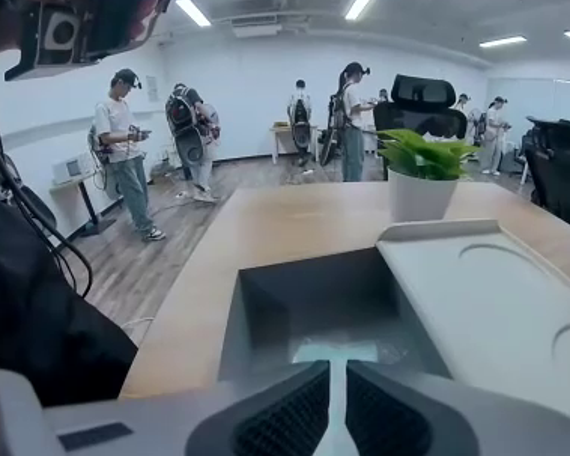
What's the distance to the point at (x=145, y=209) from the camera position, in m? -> 2.370
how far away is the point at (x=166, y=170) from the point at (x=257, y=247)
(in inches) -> 213.4
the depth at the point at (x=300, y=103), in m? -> 4.012
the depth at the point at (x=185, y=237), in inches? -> 92.4
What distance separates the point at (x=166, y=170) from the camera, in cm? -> 492.3
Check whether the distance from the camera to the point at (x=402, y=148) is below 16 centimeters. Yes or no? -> No
